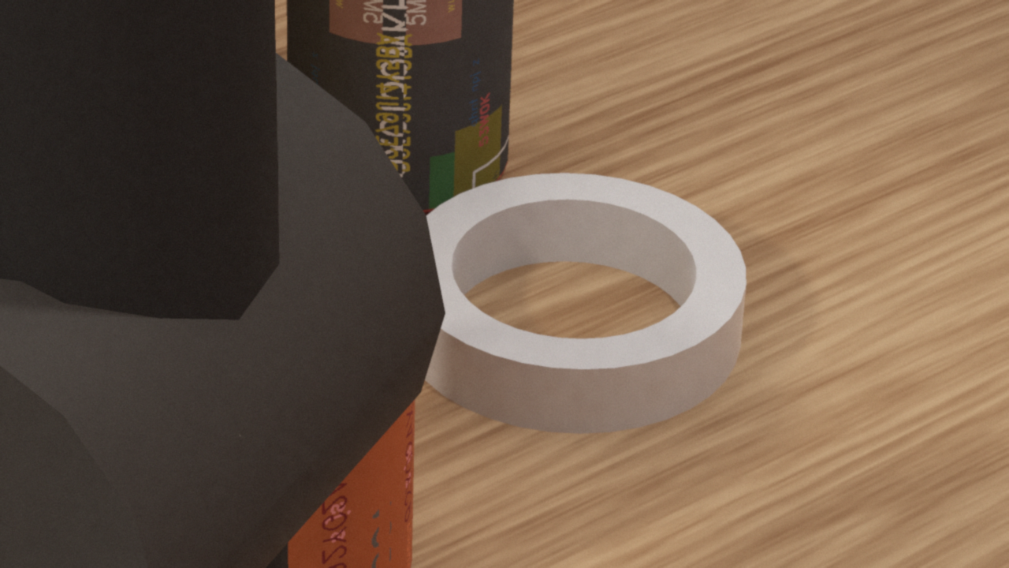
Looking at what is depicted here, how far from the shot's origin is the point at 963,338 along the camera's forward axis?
1.022 metres

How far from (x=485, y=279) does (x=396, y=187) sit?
35.4 centimetres

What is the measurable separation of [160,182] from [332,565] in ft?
0.918

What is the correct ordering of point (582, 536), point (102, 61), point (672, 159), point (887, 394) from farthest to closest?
point (672, 159) > point (887, 394) > point (582, 536) > point (102, 61)

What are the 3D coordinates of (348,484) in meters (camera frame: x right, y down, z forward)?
(-0.041, 0.053, 0.859)

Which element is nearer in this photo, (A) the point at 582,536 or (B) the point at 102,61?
(B) the point at 102,61

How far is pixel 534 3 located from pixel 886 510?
30.8 centimetres

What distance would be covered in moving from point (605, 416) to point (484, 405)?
0.121ft

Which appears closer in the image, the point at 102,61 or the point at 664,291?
the point at 102,61

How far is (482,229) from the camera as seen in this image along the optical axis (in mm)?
1028

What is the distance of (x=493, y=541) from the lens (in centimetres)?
93.3

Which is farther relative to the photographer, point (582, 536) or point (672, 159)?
point (672, 159)

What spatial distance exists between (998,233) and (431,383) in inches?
8.14

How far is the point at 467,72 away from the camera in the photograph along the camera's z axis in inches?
41.00

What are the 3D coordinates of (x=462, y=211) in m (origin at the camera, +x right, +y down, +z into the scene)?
(-0.013, -0.023, 1.029)

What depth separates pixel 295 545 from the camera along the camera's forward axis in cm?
86.3

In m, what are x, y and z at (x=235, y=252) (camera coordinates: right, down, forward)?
(-0.052, -0.006, 0.632)

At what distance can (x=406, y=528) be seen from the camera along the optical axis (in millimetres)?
896

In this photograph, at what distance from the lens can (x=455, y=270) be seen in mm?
1018

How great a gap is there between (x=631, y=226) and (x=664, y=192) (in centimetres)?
1.6

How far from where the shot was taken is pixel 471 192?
1.038 meters

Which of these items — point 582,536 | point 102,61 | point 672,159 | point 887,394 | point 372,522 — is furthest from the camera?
point 672,159

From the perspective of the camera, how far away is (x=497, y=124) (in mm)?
1067
